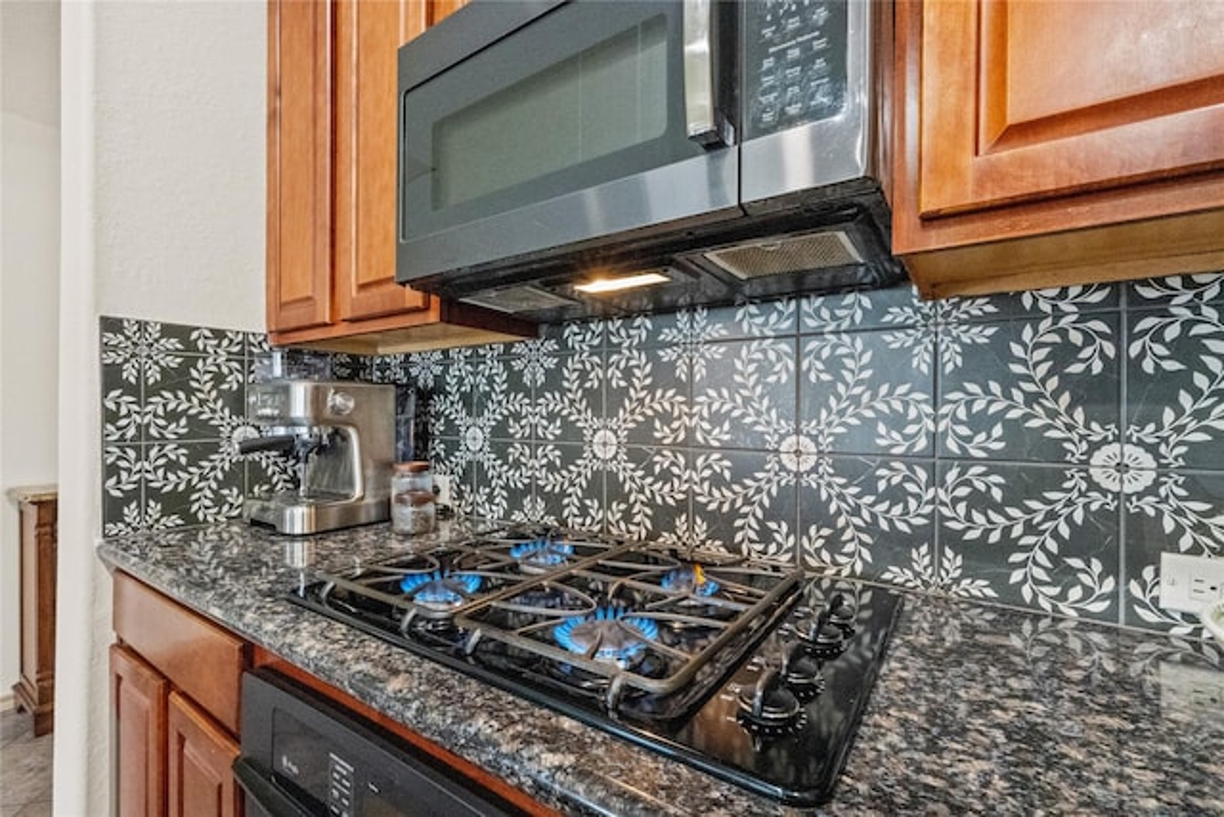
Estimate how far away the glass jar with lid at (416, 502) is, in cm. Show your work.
Opposite edges: (412, 460), (415, 535)
True size ≈ 16.2 cm
Size in the image = √((415 − 412)² + (535 − 460)²) = 75 px
Focal length ≈ 580 px
Depth = focal length × true size / size in the image = 580 × 16.2 / 75 = 125.3 cm
